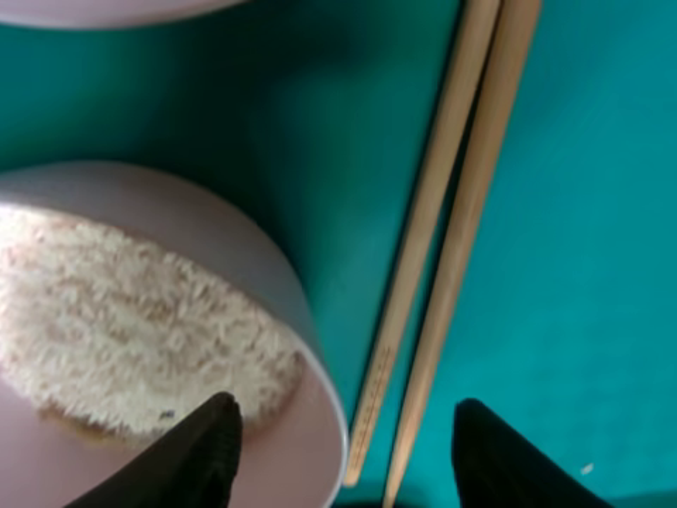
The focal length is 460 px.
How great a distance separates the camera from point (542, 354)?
0.490 ft

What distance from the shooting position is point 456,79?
9.9cm

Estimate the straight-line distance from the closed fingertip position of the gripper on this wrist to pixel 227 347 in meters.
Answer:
0.043

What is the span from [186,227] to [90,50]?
46 millimetres

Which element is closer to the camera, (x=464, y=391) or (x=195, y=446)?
(x=195, y=446)

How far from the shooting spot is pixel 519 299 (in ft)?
0.451

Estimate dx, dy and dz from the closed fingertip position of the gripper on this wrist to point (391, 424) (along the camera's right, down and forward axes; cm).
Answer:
(1.8, 2.7, 6.9)

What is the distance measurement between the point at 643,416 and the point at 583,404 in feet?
0.089

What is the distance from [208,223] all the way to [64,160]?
0.143 feet

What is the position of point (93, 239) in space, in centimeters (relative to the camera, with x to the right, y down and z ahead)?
(-5.9, -0.4, 11.1)

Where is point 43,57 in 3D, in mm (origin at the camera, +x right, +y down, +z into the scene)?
(-65, -43, 101)

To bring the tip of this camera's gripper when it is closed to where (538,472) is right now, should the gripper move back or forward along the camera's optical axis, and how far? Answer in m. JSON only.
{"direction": "back", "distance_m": 0.033}

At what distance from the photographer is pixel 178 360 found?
0.405 feet

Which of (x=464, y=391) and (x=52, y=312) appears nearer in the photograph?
(x=52, y=312)

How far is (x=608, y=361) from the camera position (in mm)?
152

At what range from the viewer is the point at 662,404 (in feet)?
0.538

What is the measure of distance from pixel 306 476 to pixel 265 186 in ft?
0.245

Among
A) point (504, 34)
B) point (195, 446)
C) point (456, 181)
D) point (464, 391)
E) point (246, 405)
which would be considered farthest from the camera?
point (464, 391)

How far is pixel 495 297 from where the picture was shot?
0.137 m

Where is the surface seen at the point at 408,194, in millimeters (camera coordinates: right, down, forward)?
(18, -16, 119)

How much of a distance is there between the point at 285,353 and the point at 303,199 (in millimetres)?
42

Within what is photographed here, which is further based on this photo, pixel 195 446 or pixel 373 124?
pixel 373 124

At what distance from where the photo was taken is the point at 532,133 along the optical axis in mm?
111

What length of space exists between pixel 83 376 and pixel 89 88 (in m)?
0.078

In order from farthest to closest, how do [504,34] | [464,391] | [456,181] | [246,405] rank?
[464,391] → [246,405] → [456,181] → [504,34]

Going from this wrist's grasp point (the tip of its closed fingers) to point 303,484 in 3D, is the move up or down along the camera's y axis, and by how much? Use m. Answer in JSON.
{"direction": "down", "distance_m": 0.025}

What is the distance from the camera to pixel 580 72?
10.4cm
